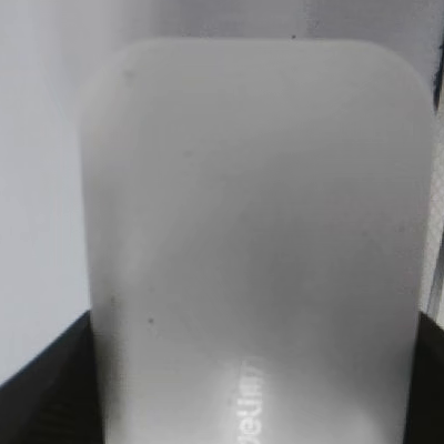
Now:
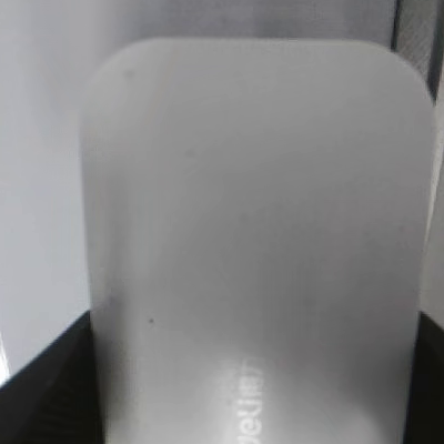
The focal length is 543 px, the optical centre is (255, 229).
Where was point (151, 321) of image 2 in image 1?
moved
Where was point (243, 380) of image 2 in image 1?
moved
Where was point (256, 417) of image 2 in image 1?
moved
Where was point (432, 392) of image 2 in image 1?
on the gripper
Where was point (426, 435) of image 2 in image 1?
on the gripper
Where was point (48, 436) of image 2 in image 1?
on the gripper
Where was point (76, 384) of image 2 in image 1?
on the gripper
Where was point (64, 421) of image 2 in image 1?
on the gripper
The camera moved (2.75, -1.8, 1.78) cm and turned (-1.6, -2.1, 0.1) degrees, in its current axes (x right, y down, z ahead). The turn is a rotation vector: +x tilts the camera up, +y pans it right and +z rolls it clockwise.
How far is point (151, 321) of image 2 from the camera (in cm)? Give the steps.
Same point in image 1: it moved, so can't triangulate
Depth ≈ 10.0 cm
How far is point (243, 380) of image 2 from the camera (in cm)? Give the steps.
Same point in image 1: it moved, so can't triangulate
Depth ≈ 10.2 cm
